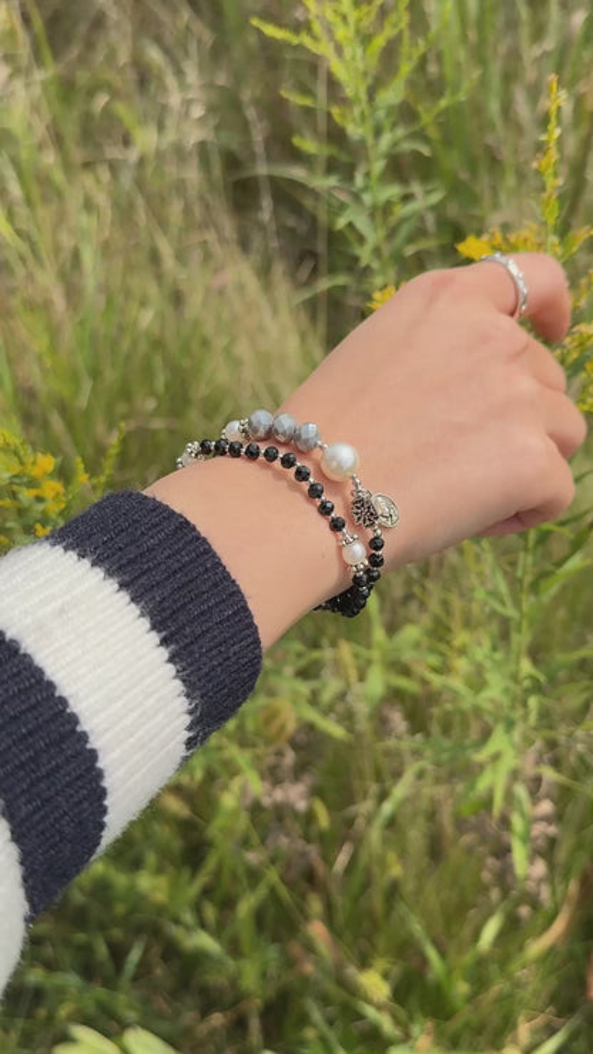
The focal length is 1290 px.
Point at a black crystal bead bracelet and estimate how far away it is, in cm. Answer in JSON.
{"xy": [324, 507], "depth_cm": 36.0}
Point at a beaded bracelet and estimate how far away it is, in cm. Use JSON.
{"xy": [302, 473], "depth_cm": 36.2}
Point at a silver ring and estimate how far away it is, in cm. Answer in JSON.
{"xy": [516, 281], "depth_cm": 40.3}
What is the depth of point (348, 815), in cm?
52.4
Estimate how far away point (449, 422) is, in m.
0.387
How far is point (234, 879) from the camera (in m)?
0.511
